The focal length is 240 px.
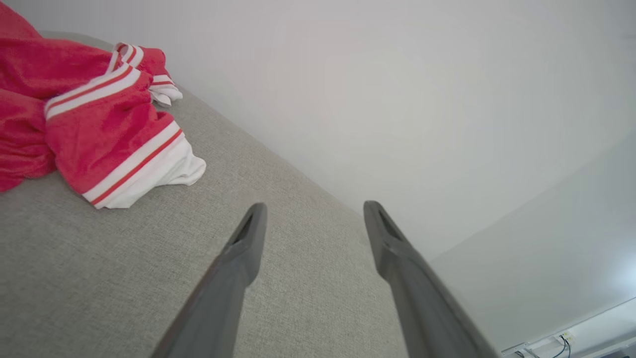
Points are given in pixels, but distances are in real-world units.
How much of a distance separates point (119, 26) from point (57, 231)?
0.553 metres

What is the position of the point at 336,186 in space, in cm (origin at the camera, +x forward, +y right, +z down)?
(69.0, 5.4, -1.3)

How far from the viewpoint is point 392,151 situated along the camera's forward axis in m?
0.632

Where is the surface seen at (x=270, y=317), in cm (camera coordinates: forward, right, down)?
(22.1, -4.4, 11.7)

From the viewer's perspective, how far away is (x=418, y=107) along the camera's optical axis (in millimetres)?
569

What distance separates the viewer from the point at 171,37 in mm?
499

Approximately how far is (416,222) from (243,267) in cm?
76.0

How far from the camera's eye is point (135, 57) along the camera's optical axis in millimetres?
257

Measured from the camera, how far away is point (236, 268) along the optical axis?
0.075 meters

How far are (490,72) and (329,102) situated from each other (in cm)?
36.6

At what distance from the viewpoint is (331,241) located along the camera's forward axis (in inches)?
14.28

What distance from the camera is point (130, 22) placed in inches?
18.99

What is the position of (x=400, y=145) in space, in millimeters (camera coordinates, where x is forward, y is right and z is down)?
(623, 213, -116)

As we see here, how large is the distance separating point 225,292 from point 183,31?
614 mm

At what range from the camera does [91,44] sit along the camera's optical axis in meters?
0.347

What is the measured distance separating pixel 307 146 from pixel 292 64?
7.59 inches

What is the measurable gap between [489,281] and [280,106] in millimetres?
1090

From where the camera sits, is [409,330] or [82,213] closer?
[409,330]

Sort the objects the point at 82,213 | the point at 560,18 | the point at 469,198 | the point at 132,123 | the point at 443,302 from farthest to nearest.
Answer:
the point at 469,198, the point at 560,18, the point at 132,123, the point at 82,213, the point at 443,302

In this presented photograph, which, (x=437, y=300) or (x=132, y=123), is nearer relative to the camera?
(x=437, y=300)

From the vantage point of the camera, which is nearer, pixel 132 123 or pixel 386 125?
pixel 132 123

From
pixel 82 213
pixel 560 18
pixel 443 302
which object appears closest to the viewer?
pixel 443 302

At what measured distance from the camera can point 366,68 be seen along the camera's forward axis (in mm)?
526
